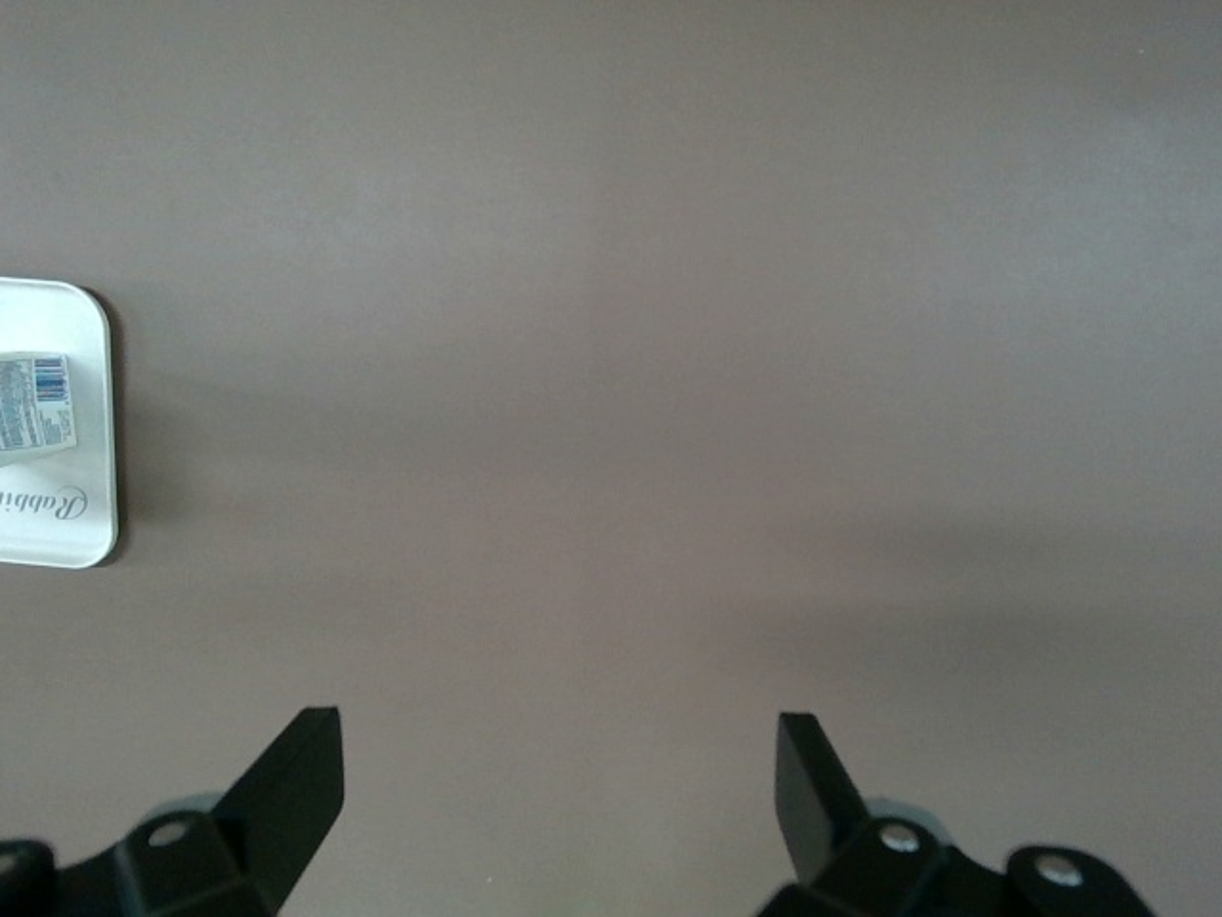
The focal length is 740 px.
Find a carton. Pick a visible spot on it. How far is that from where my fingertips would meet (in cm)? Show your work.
Where the fingertips would meet: at (567, 730), depth ≈ 16.4 cm
Carton: at (35, 402), depth ≈ 53.6 cm
Forward = object depth − fingertip depth = 53.6 − 16.4 = 37.2 cm
Right of the fingertips ≈ -41.5 cm
Down from the fingertips ≈ -10.3 cm
Distance = √(forward² + right² + down²) = √(37.2² + (-41.5)² + (-10.3)²) = 56.7 cm
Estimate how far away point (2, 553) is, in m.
0.581
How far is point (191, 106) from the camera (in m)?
0.525
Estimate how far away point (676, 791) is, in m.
0.595
